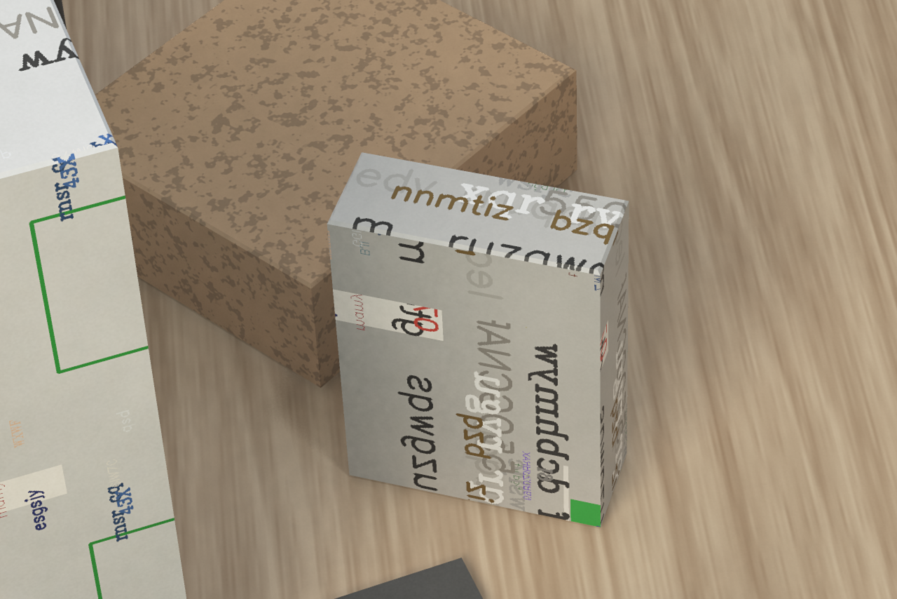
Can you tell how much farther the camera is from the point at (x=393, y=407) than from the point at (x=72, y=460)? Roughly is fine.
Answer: around 141 mm
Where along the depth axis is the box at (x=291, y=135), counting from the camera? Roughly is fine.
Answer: around 833 mm
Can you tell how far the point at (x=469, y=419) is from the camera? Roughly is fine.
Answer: around 765 mm
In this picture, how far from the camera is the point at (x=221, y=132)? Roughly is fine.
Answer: around 835 mm
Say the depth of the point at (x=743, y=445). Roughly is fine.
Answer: around 798 mm
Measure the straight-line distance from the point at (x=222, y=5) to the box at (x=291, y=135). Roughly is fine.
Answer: around 61 mm
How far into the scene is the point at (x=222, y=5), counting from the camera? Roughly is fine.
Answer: around 874 mm
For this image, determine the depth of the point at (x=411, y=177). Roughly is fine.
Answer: around 740 mm
